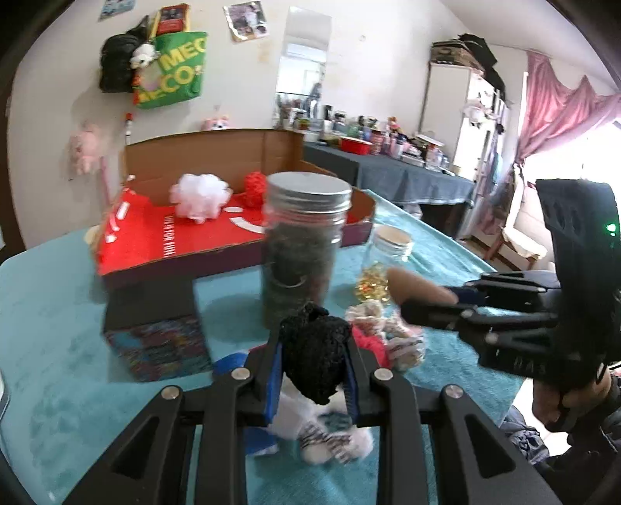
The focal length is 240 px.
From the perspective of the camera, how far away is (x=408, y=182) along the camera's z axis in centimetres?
100.8

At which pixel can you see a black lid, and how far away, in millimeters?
(155, 334), 119 millimeters

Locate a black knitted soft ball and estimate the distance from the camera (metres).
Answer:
[315,356], 0.094 metres

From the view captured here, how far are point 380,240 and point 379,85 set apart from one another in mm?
1762

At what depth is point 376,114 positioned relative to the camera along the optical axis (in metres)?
1.447

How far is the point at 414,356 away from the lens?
0.169 m

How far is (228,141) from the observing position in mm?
392

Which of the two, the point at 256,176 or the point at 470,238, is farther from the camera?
the point at 470,238

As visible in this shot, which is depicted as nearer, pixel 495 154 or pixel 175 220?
pixel 175 220

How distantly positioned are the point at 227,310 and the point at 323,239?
0.405 feet

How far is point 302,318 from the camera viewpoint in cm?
10.7

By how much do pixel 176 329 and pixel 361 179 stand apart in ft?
2.911

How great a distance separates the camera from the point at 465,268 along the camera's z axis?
34.2cm

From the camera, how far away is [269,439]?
118 millimetres

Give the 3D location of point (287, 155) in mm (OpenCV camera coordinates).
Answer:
(-51, -244, 470)

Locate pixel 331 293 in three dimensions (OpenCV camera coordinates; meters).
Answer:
(0.022, 0.026, 0.258)

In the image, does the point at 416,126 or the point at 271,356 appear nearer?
the point at 271,356

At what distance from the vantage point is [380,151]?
51.53 inches

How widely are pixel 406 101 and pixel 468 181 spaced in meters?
0.825
